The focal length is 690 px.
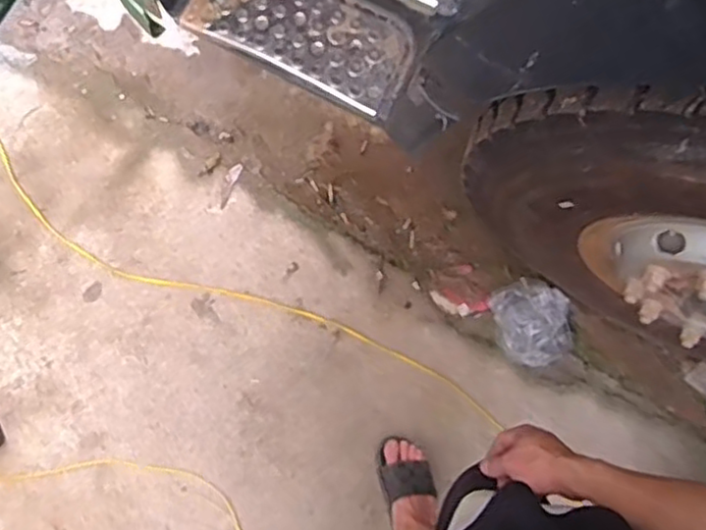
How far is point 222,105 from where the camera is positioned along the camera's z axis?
188.6cm

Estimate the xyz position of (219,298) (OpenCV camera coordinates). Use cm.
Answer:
(-32.4, 8.0, 166.4)

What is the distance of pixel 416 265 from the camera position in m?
1.799

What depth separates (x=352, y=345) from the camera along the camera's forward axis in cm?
168.1

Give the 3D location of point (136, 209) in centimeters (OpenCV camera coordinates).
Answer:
(-54.7, -14.1, 172.4)

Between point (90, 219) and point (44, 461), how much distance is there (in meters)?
0.574

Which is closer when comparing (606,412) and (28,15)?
(606,412)

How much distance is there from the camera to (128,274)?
5.447ft

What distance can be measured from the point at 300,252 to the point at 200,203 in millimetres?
286

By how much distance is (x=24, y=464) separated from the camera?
5.019 feet

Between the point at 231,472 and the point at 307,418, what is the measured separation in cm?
20.5

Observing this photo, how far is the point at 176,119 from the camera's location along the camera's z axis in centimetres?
187.3

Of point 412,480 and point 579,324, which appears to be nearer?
point 412,480

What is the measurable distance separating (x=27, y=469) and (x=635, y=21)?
1493 millimetres

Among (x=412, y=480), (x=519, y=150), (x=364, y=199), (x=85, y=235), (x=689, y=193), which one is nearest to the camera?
(x=689, y=193)

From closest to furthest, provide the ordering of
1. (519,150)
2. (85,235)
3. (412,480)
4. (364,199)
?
1. (519,150)
2. (412,480)
3. (85,235)
4. (364,199)

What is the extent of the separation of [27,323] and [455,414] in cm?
102.5

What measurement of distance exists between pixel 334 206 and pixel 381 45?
65.9cm

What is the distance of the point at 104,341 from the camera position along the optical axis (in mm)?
1598

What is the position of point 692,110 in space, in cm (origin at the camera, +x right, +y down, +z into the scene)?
(43.2, -19.8, 88.0)

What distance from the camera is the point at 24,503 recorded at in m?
1.521

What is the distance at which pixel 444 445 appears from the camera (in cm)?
161.8
